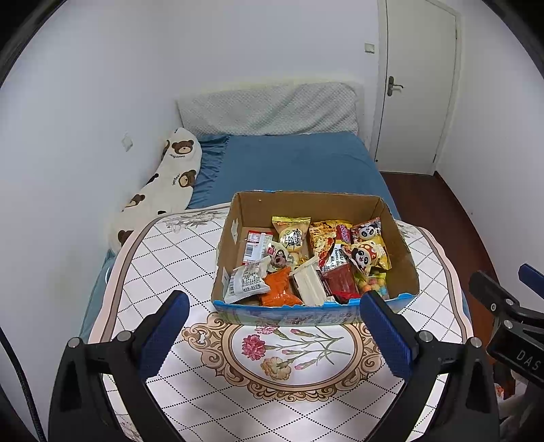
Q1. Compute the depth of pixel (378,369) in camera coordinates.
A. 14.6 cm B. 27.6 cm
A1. B

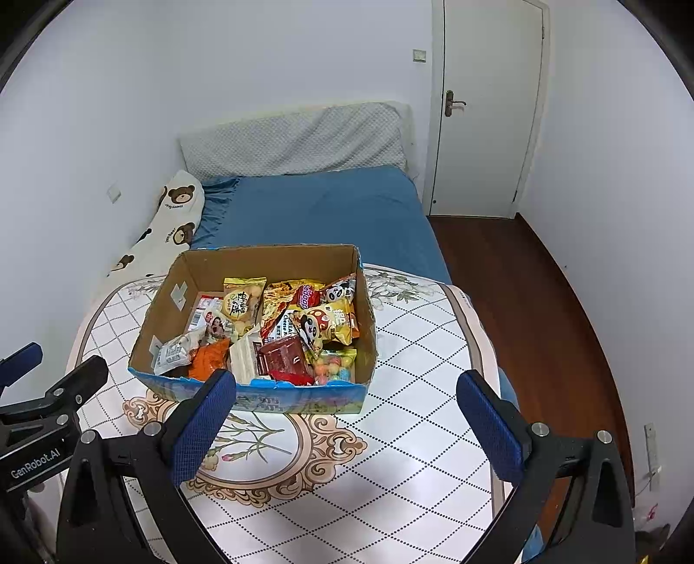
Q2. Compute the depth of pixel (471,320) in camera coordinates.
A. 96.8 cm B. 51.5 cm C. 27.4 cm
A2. B

